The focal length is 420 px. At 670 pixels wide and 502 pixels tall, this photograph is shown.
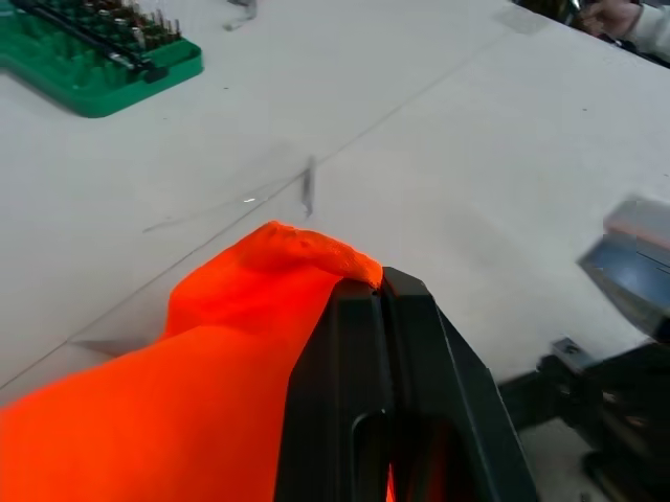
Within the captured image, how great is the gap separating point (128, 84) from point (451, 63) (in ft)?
0.96

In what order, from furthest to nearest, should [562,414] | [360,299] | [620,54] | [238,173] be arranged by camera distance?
[620,54], [238,173], [562,414], [360,299]

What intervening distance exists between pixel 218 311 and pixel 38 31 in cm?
29.3

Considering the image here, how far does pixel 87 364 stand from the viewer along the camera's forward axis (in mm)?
169

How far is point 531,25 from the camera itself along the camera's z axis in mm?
515

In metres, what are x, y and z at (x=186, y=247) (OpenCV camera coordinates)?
(-0.077, -0.002, 0.216)

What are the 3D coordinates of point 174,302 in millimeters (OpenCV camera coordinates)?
(-54, 17, 140)

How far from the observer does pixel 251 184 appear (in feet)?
0.83

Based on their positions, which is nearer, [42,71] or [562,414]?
[562,414]

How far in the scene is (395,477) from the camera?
0.204 feet

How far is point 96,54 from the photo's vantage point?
0.934 feet

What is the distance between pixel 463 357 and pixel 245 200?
19.8 cm

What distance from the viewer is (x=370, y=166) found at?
281 millimetres

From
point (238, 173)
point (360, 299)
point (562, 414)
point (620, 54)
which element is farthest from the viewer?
point (620, 54)

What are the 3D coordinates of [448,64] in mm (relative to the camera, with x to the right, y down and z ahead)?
(111, -184, 401)

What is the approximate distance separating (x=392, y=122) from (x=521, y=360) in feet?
0.65

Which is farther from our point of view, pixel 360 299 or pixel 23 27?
pixel 23 27

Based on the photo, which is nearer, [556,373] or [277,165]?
[556,373]

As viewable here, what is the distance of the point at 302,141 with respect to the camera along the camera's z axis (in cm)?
28.6

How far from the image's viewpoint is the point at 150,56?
0.29m

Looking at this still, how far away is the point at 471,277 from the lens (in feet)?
0.76

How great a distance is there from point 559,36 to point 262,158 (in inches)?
17.94

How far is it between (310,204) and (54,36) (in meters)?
0.23
